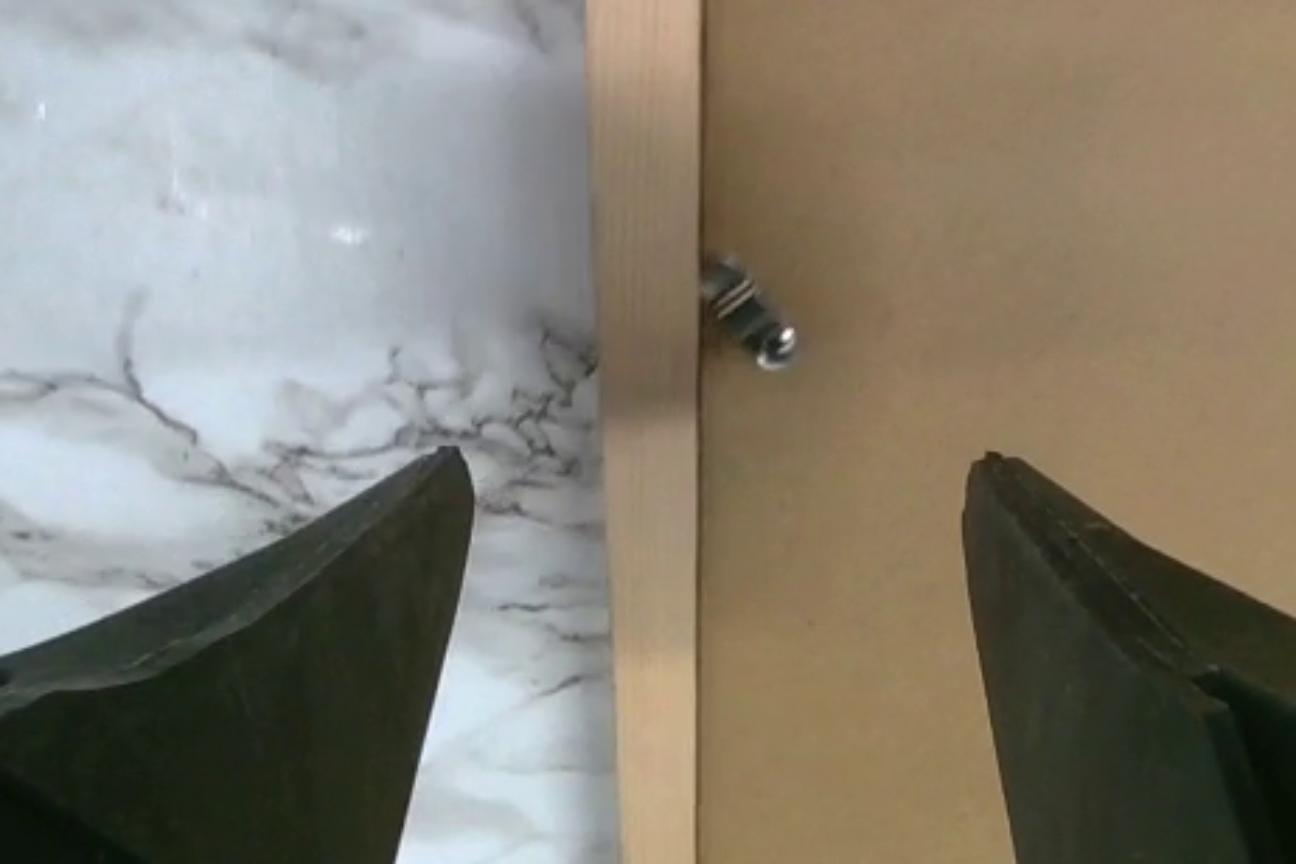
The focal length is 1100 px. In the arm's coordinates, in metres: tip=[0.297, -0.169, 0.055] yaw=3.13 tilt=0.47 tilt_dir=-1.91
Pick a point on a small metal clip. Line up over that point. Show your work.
Small metal clip: pixel (741, 315)
Going straight down, the gripper lands at: (702, 397)
Error right in the picture ≈ 0.008 m
Error up in the picture ≈ 0.010 m
Picture right, in the arm's axes = (cos(yaw), sin(yaw)) = (cos(3.13), sin(3.13)) = (-1.000, 0.012)
Picture up, in the arm's axes = (-sin(yaw), cos(yaw)) = (-0.012, -1.000)
Move = error right * picture right + error up * picture up = 0.008 * (-1.000, 0.012) + 0.010 * (-0.012, -1.000) = (-0.008, -0.010) m
New position = tip + move = (0.297, -0.169) + (-0.008, -0.010) = (0.289, -0.179) m
Distance to move = sqrt((-0.008)^2 + (-0.010)^2) = 0.013 m
Already lined up (within 0.02 m)? 0.013 < 0.02, so yes
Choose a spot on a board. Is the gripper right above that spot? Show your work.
Board: pixel (1129, 82)
Going straight down, the gripper lands at: (702, 397)
Error right in the picture ≈ 0.069 m
Error up in the picture ≈ 0.045 m
Picture right, in the arm's axes = (cos(yaw), sin(yaw)) = (cos(3.13), sin(3.13)) = (-1.000, 0.012)
Picture up, in the arm's axes = (-sin(yaw), cos(yaw)) = (-0.012, -1.000)
Move = error right * picture right + error up * picture up = 0.069 * (-1.000, 0.012) + 0.045 * (-0.012, -1.000) = (-0.070, -0.044) m
New position = tip + move = (0.297, -0.169) + (-0.070, -0.044) = (0.227, -0.213) m
Distance to move = sqrt((-0.070)^2 + (-0.044)^2) = 0.083 m
Lined up (within 0.02 m)? 0.083 >= 0.02, so no
